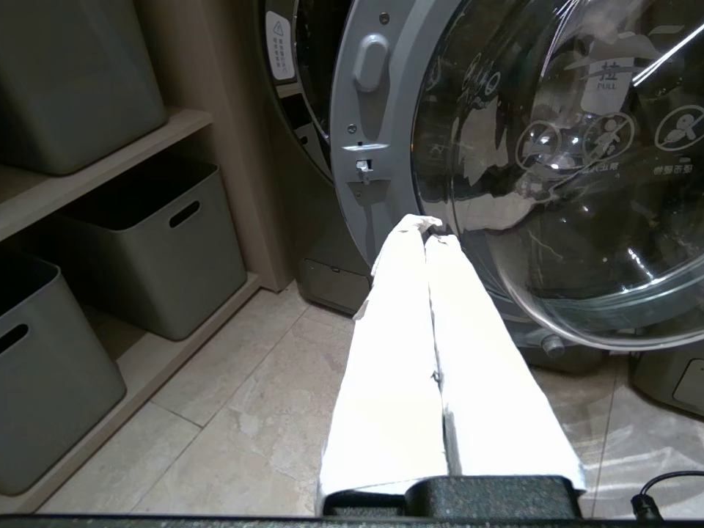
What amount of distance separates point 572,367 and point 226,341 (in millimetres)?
747

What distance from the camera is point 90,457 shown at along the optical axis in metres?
0.927

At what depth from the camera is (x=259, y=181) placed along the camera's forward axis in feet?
3.423

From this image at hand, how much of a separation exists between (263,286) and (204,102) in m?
0.479

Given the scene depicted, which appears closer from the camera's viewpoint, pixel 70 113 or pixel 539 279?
pixel 539 279

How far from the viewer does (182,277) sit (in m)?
1.036

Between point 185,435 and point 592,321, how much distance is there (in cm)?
77.2

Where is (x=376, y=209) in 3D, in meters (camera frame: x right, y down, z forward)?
(0.024, -0.055, 0.480)

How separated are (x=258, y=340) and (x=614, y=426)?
29.34 inches

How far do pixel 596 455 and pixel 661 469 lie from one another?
0.102m

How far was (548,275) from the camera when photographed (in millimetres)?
536

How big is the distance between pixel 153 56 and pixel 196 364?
63.8 centimetres

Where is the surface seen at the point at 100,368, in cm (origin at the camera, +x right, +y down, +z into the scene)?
(-46.8, 19.4, 90.5)

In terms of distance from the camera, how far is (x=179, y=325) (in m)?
1.071

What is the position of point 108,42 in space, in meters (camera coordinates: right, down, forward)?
(-0.395, -0.360, 0.793)

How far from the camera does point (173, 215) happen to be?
0.969 meters

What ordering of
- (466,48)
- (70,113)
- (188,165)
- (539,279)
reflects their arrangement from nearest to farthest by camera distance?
(466,48) → (539,279) → (70,113) → (188,165)

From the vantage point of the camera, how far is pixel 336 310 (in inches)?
44.79

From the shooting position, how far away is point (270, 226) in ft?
3.670

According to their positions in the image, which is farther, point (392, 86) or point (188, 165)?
point (188, 165)

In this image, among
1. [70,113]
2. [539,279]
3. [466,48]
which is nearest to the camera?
[466,48]

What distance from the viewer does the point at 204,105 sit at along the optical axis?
961 millimetres

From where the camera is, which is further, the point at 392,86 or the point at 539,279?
the point at 539,279
